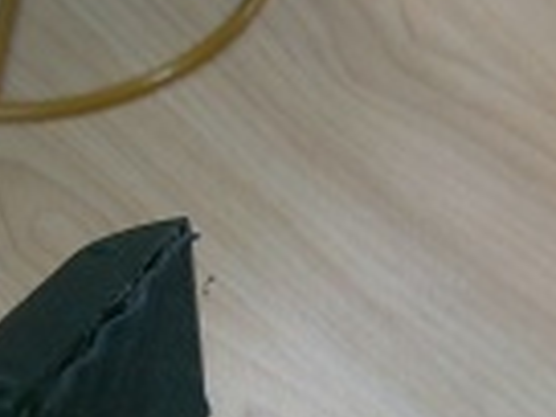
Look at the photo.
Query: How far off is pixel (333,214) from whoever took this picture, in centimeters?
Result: 25.6
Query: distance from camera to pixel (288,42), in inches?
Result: 11.2
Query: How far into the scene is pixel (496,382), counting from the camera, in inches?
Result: 9.2
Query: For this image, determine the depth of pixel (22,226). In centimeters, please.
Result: 25.4
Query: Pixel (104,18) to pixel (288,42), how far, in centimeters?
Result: 5.6
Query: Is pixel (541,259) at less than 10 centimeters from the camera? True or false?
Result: false
